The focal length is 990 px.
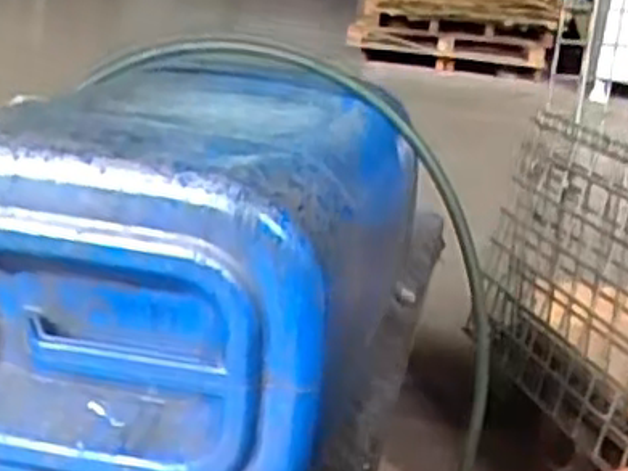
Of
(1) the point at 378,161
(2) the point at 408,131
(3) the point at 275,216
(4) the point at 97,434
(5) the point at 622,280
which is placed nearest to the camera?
(3) the point at 275,216

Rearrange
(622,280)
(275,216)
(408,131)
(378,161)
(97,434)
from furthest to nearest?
(622,280)
(408,131)
(378,161)
(97,434)
(275,216)

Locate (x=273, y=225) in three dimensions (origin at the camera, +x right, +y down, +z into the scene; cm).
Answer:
(-2.2, -0.5, 54.6)

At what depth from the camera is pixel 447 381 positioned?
69.19 inches

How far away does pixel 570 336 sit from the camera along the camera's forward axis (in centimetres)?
147.4

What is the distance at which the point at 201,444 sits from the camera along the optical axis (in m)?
0.591

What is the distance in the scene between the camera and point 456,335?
1687mm

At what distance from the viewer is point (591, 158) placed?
56.80 inches

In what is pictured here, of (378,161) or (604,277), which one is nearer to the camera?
(378,161)

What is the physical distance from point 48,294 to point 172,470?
0.132 metres

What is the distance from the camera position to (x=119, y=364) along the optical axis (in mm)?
575

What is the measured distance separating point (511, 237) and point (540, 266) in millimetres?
78

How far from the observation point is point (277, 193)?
55.3 cm

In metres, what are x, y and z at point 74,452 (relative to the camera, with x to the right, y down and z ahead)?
(-0.146, 0.132, 0.604)

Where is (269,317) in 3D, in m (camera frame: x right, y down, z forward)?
(-0.025, 0.046, 0.559)

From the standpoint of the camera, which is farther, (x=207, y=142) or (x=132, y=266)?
(x=207, y=142)

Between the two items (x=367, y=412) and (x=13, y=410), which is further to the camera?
(x=367, y=412)

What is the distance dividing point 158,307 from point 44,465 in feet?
0.396

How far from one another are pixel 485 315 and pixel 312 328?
104.3 cm

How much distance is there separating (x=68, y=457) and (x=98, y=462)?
0.066 ft

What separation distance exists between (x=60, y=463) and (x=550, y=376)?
100.8cm

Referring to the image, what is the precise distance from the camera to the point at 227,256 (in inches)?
21.47

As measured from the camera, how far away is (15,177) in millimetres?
562
